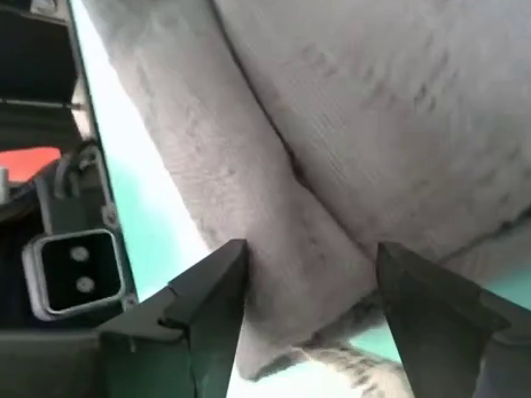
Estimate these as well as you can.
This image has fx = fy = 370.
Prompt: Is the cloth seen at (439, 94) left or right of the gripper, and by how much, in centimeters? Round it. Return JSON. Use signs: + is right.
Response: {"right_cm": 3}

